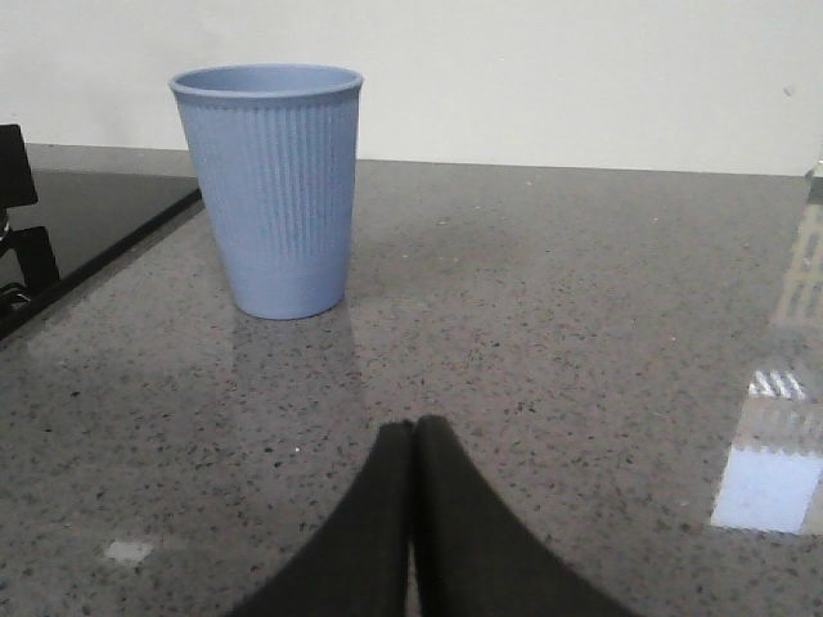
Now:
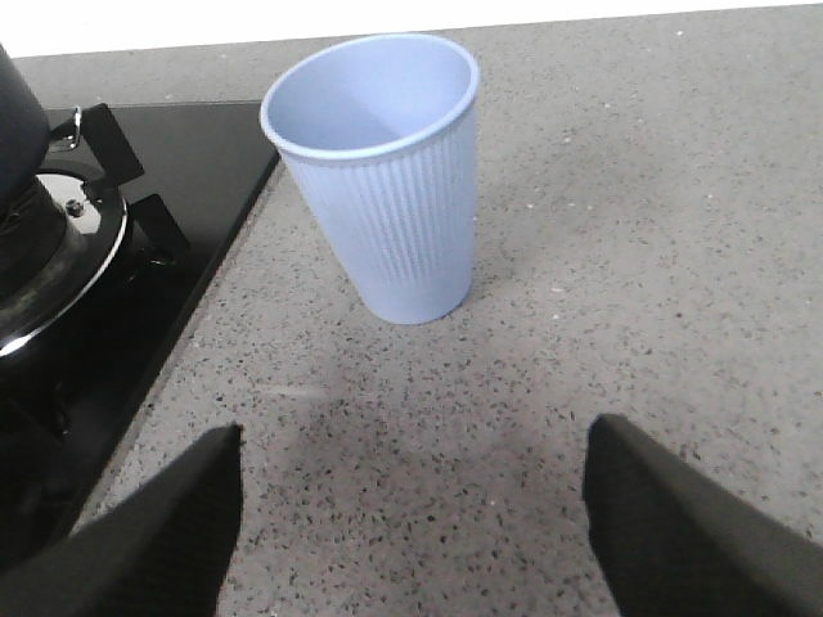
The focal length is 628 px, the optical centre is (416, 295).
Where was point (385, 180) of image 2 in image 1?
[270, 129]
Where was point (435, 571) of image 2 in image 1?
[263, 488]
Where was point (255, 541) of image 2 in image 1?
[65, 466]
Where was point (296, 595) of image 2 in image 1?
[100, 508]
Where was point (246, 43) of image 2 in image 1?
[166, 149]
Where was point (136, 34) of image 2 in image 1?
[62, 131]
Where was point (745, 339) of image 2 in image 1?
[579, 340]
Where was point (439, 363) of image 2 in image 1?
[301, 345]
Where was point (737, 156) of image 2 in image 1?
[578, 240]
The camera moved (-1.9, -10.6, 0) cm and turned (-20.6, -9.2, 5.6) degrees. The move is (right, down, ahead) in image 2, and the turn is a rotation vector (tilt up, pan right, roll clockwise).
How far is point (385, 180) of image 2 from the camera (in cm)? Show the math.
Same point in image 1: (270, 129)
Lens distortion: small
With the camera's turn undone = (270, 129) rotated by (20.6, 9.2, -5.6) degrees = (328, -128)
Shift in y = -128 - 180 = -308 px
Pixels from centre = -128 - 295 = -423 px
Depth = (focal length × move down - pixels from centre × move ahead) / shift = (628 × (-10.6) - (-423) × 0) / (-308) = (-6656.8 - 0) / (-308) = -6656.8 / (-308) = 21.6 cm
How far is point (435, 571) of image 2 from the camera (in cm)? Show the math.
Same point in image 1: (263, 488)
Lens distortion: small
With the camera's turn undone = (263, 488) rotated by (20.6, 9.2, -5.6) degrees = (379, 263)
Shift in y = 263 - 571 = -308 px
Pixels from centre = 263 - 295 = -32 px
Depth = (focal length × move down - pixels from centre × move ahead) / shift = (628 × (-10.6) - (-32) × 0) / (-308) = (-6656.8 - 0) / (-308) = -6656.8 / (-308) = 21.6 cm
